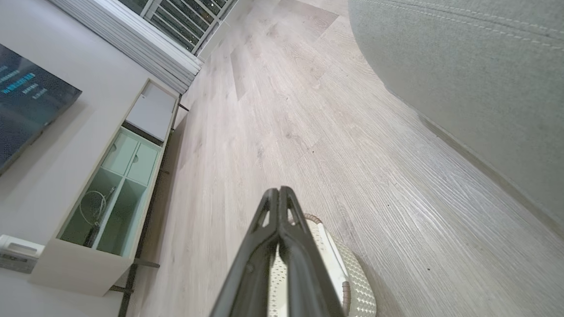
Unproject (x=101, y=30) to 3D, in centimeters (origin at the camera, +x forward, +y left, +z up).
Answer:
(297.5, 230.2, 164.3)

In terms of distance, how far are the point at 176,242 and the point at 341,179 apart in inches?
40.79

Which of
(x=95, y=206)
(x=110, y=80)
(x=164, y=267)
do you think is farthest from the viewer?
(x=110, y=80)

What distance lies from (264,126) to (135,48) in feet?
9.88

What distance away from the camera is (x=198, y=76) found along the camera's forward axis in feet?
11.23

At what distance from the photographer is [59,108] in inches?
68.17

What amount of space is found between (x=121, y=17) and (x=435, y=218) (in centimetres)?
390.8

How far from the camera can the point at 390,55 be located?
0.34 m

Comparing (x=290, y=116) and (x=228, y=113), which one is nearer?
(x=290, y=116)

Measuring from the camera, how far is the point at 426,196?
0.51 meters

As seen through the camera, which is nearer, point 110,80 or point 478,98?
point 478,98

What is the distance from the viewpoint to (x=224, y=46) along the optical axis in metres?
3.13

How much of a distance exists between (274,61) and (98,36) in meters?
2.89

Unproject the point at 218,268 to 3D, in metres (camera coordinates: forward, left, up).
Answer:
(0.918, 0.240, -0.417)

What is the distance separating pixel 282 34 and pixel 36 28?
2562mm

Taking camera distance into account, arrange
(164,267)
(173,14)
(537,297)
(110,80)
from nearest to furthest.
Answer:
(537,297) < (164,267) < (110,80) < (173,14)

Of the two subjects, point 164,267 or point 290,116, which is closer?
point 290,116

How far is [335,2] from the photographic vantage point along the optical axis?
4.255 feet

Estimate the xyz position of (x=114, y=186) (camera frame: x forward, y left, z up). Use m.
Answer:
(1.498, 1.056, -0.180)

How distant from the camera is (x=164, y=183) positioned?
2.06 m

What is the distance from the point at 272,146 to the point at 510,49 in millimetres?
910

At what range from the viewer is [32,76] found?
5.711 ft

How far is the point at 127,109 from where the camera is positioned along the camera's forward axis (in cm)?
194.4
